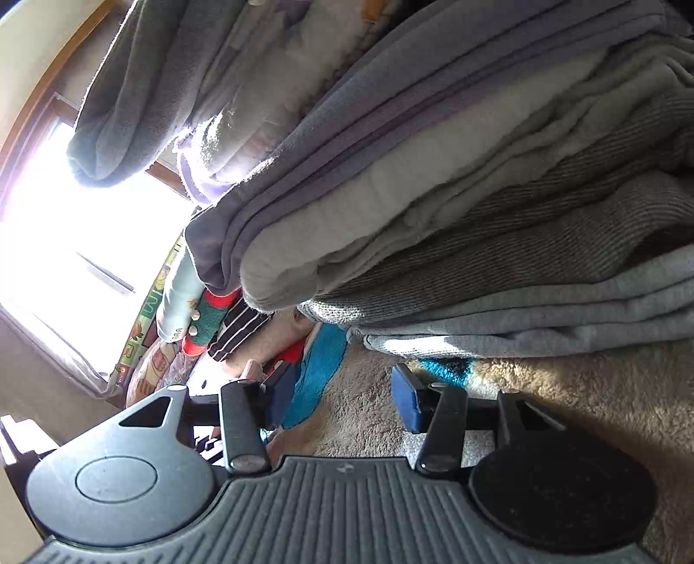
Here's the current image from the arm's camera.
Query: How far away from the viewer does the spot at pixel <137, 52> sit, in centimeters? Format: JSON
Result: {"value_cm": 7.0}
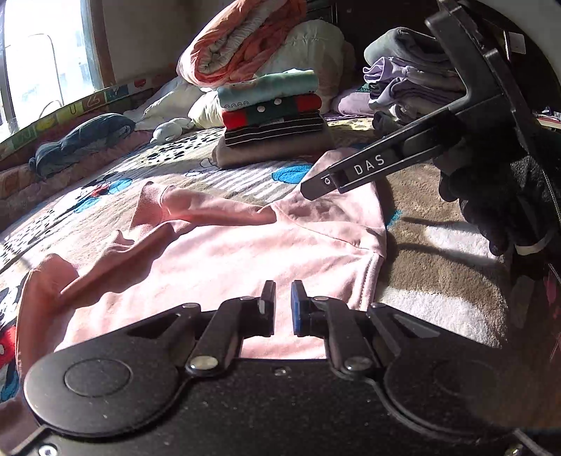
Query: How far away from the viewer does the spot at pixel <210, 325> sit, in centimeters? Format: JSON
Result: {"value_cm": 7.9}
